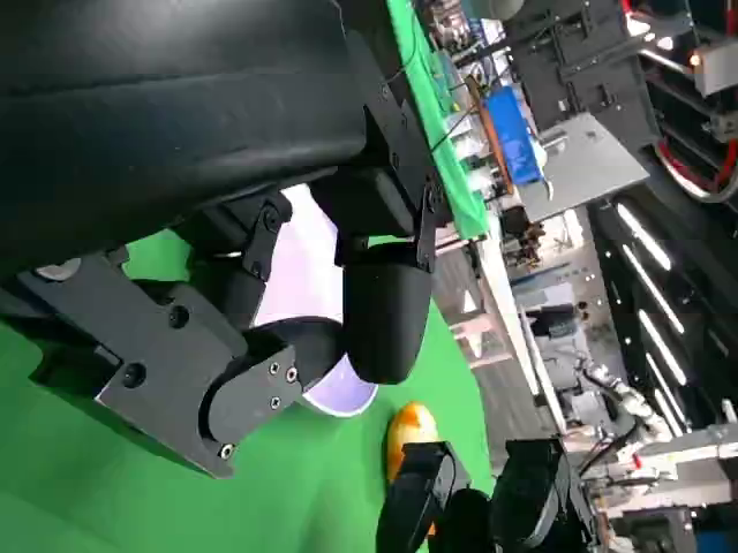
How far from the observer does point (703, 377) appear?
5410mm

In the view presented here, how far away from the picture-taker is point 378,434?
0.367 metres

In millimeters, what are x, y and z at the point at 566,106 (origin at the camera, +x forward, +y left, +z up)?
(2309, -980, 884)

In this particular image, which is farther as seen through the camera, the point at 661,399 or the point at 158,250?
the point at 661,399

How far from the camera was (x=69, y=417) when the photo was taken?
14.8 cm

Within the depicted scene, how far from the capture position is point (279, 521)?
0.225 m

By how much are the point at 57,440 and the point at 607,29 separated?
8.750 ft

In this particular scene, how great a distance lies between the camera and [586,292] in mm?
5704

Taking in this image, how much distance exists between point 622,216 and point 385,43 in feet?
17.952

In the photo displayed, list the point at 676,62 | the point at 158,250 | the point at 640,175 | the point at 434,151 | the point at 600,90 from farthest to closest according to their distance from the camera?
the point at 676,62 → the point at 600,90 → the point at 640,175 → the point at 434,151 → the point at 158,250

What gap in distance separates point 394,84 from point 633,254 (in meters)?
5.518

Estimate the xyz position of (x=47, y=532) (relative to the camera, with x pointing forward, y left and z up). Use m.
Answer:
(0.131, 0.095, -0.075)

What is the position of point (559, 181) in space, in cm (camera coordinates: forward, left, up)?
(147.1, -59.9, 31.7)

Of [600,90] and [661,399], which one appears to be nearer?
[600,90]

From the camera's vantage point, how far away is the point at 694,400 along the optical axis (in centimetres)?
548.1

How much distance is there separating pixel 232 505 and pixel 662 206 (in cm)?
622.8

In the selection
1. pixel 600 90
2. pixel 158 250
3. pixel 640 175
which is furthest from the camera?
pixel 600 90

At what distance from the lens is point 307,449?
269mm

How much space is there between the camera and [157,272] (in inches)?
8.05

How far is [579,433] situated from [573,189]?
1.807 m

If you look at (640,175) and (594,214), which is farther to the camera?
(594,214)

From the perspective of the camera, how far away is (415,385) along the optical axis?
1.624 ft

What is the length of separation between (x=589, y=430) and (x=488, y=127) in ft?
7.386
